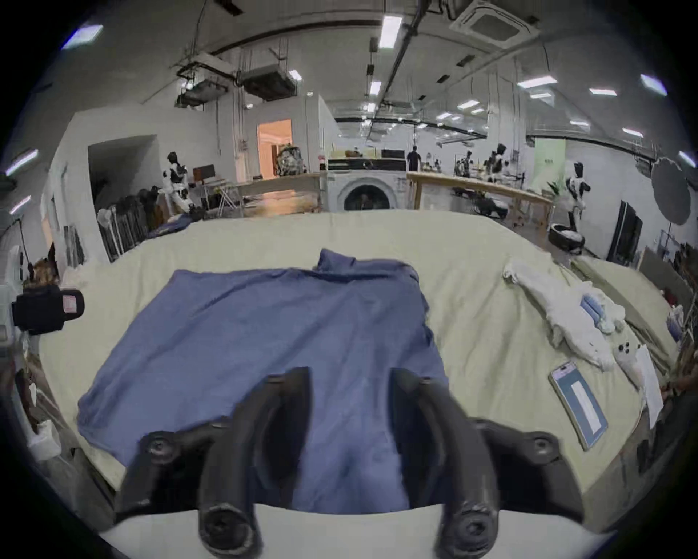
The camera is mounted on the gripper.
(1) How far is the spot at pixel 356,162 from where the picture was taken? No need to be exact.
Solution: Approximately 131 cm.
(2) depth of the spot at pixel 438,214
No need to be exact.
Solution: Approximately 92 cm.
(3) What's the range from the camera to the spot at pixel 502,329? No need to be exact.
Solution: Approximately 29 cm.
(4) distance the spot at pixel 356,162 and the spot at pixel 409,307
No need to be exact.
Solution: Approximately 132 cm.
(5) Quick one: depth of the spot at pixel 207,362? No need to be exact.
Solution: Approximately 25 cm.
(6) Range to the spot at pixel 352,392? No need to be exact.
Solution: Approximately 22 cm.
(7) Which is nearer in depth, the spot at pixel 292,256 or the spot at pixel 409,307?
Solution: The spot at pixel 409,307.
